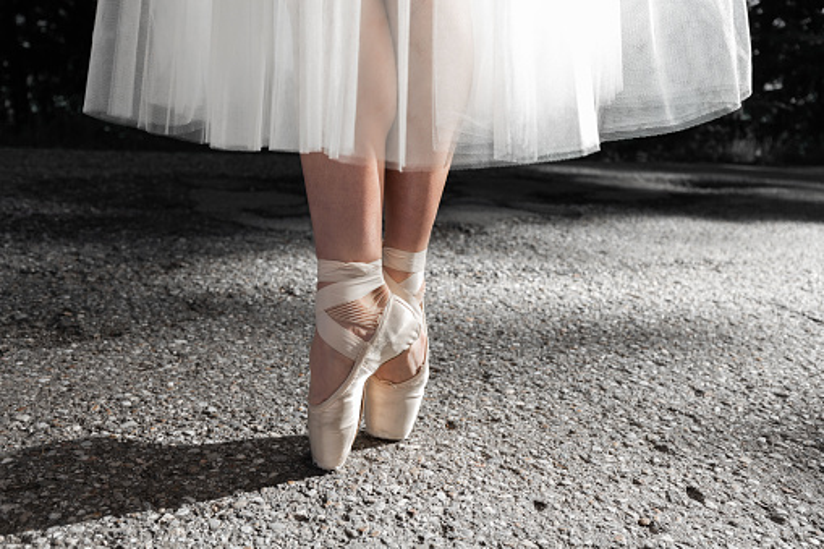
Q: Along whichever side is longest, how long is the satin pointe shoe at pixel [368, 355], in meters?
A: Roughly 0.25 meters at its longest.
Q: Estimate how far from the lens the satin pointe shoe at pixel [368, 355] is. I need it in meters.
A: The camera is 1.40 meters from the satin pointe shoe at pixel [368, 355].
